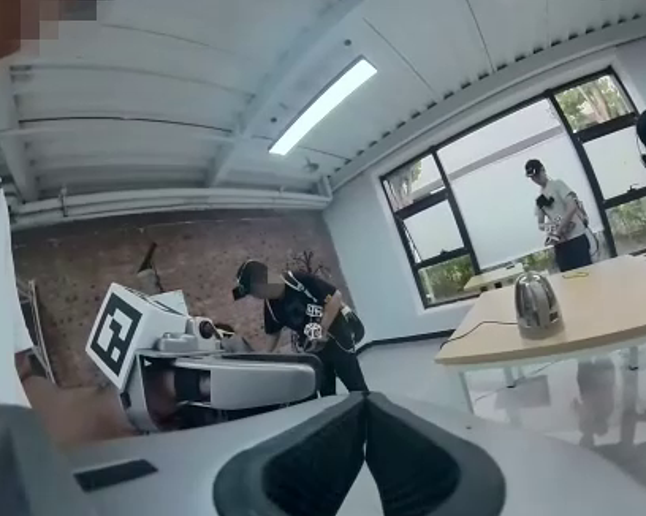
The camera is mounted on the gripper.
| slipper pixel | Can't see any slipper |
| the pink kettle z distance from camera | No pink kettle visible |
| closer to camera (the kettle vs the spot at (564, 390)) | The kettle |
